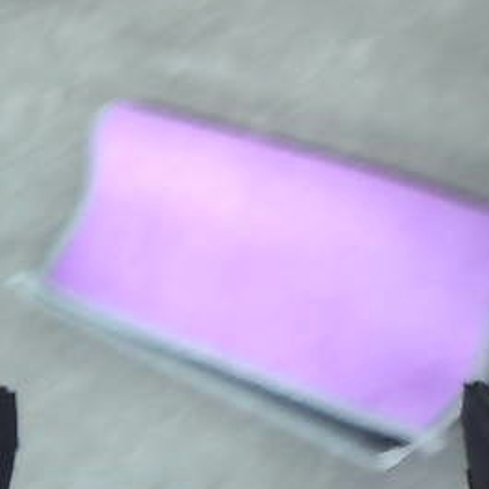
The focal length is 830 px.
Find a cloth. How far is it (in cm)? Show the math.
Position in the image: (286, 274)
Opposite edges: (217, 396), (331, 156)
Apparent size = √((331 − 217)² + (396 − 156)²) = 266 px
Physical size ≈ 12.9 cm
Depth = focal length × physical size ÷ apparent size = 830 × 12.9 ÷ 266 = 40.3 cm
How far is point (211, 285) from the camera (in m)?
0.418
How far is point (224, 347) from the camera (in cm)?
40.5
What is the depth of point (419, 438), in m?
0.344
